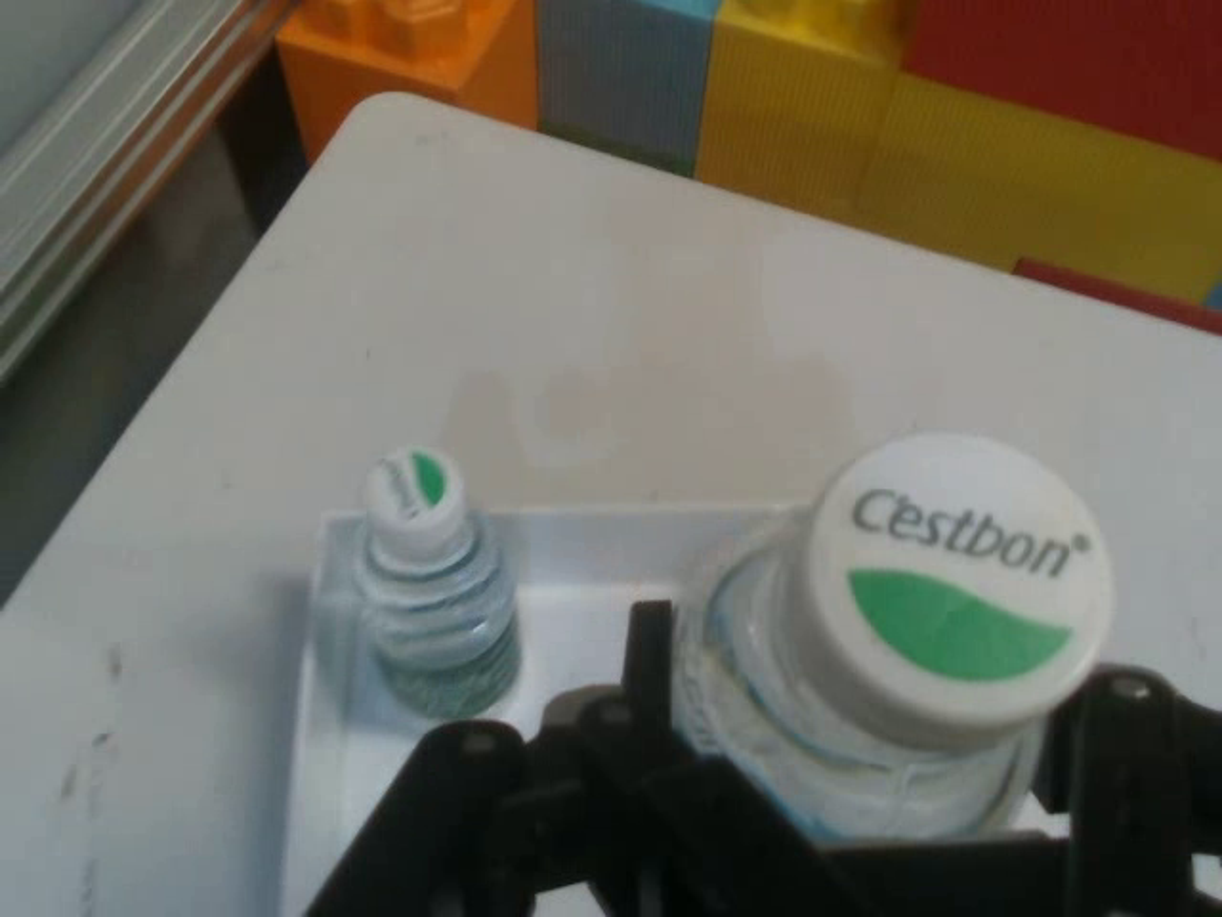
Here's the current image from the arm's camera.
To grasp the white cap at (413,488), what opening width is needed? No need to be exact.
From the image, the width of the white cap at (413,488) is estimated at 3 centimetres.

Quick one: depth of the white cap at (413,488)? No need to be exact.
The camera is separated from the white cap at (413,488) by 37 centimetres.

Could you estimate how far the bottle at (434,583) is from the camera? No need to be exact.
The range from the camera to the bottle at (434,583) is 39 centimetres.

